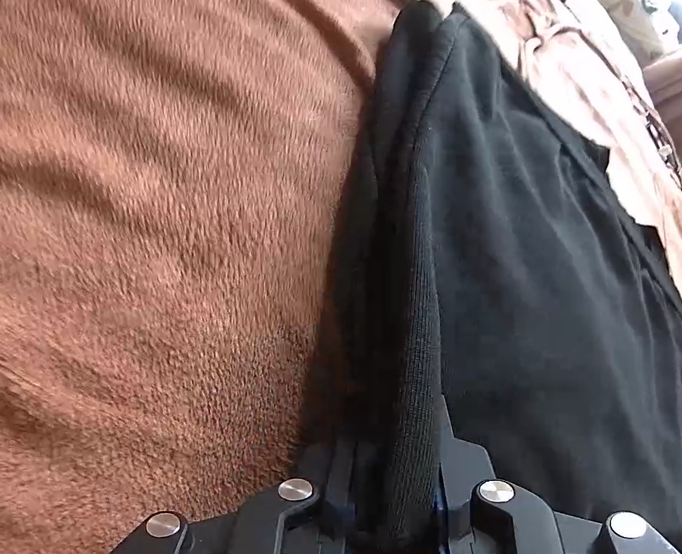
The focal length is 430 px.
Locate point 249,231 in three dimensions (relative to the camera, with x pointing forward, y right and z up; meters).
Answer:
(0.123, -0.026, 0.013)

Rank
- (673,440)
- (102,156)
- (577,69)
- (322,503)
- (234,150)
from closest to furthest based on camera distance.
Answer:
(322,503) → (102,156) → (234,150) → (673,440) → (577,69)

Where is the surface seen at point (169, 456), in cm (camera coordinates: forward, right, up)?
(8.9, -4.1, -4.1)

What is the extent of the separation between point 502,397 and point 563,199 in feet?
0.496

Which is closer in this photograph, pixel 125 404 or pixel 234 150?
pixel 125 404

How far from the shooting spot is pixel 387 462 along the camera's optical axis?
8.5 centimetres

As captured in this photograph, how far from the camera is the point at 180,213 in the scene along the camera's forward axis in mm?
111

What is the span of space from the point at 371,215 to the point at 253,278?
47 mm

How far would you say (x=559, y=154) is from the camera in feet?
0.852

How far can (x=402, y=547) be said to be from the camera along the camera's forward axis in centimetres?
7.5

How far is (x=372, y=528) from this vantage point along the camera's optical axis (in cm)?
7.9

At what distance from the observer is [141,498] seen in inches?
3.19

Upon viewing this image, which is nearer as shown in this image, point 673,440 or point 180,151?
point 180,151

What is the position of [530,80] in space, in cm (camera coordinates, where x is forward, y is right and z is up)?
(34.0, 16.9, 18.4)

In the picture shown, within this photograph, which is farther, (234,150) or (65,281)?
(234,150)

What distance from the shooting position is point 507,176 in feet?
0.632

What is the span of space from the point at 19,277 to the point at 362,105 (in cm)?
14.3

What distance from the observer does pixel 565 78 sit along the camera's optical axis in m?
0.418

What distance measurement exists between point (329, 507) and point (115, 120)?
4.45 inches

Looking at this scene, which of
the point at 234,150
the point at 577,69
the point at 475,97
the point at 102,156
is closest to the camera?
the point at 102,156

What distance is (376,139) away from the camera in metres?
0.157

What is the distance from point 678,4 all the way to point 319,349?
83.51 inches

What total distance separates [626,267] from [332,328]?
24.5cm
